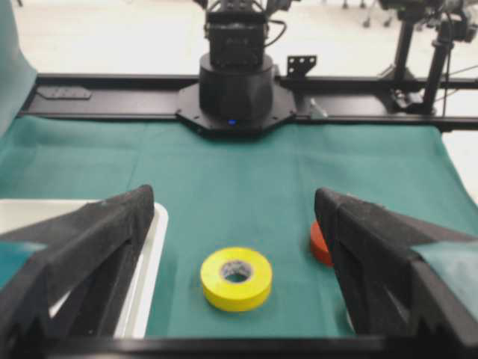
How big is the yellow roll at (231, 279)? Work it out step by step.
Physical size ~ 7.3 cm
Endpoints: (201, 279), (271, 279)
Size in the image = 271 - 201 = 70 px
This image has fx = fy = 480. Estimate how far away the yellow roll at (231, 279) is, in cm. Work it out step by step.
Distance from the camera = focal length * physical size / size in the image = 480 * 7.3 / 70 = 50.1 cm
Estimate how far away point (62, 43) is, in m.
3.22
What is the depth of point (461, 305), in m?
0.09
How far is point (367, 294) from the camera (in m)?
0.13
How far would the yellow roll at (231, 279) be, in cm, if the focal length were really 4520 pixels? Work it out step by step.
Distance from the camera = focal length * physical size / size in the image = 4520 * 7.3 / 70 = 471.4 cm
